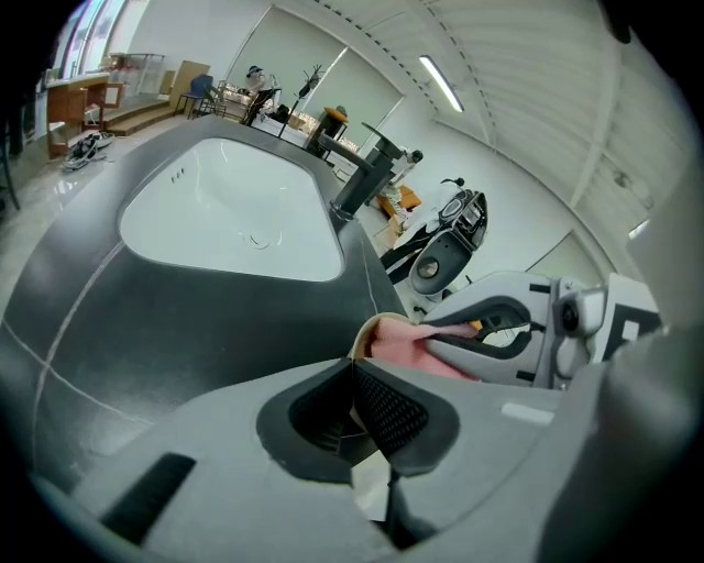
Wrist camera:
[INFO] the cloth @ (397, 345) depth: 14.0 cm.
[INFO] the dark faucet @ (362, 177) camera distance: 30.4 cm.
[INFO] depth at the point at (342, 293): 20.5 cm.
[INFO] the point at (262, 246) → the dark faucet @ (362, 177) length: 26.7 cm.
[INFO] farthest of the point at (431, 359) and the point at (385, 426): The point at (431, 359).
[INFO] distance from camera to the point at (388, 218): 345.4 cm.
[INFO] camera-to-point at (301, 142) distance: 294.5 cm.
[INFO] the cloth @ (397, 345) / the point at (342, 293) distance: 9.3 cm.
